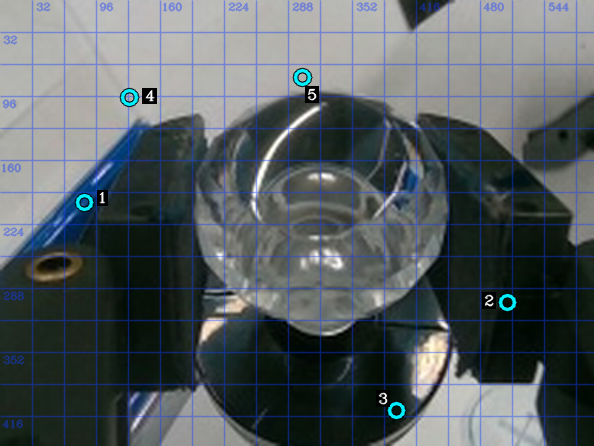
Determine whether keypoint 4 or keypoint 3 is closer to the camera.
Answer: keypoint 3
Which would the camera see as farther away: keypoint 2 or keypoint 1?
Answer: keypoint 1
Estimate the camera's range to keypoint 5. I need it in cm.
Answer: roughly 34.2 centimeters
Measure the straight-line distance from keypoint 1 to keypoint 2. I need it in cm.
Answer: roughly 22.0 centimeters
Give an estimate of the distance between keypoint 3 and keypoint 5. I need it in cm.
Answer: roughly 26.2 centimeters
